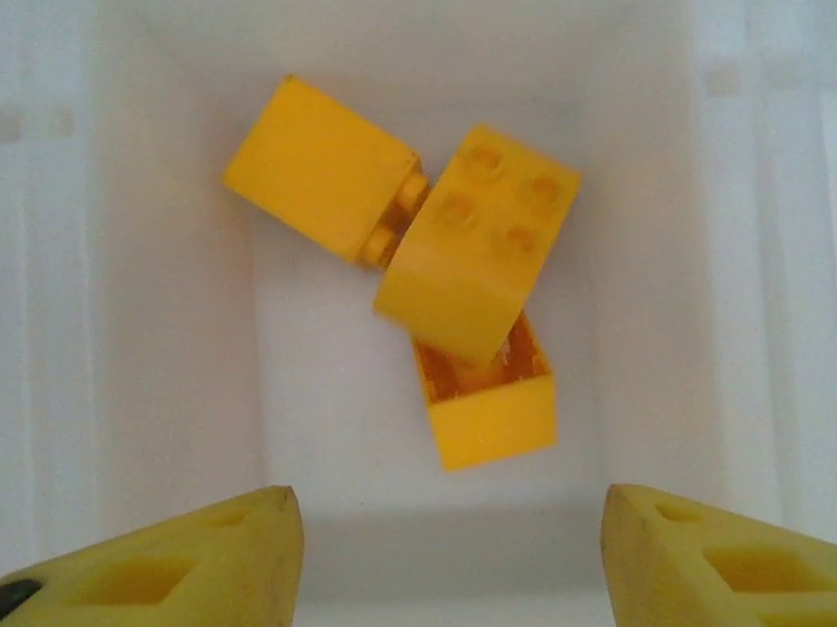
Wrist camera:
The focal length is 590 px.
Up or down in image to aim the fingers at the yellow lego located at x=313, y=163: up
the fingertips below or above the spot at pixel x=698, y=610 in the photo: above
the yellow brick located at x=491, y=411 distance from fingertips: 5.4 centimeters
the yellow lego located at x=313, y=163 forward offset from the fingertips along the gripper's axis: 7.0 centimeters
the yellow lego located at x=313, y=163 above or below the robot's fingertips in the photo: above
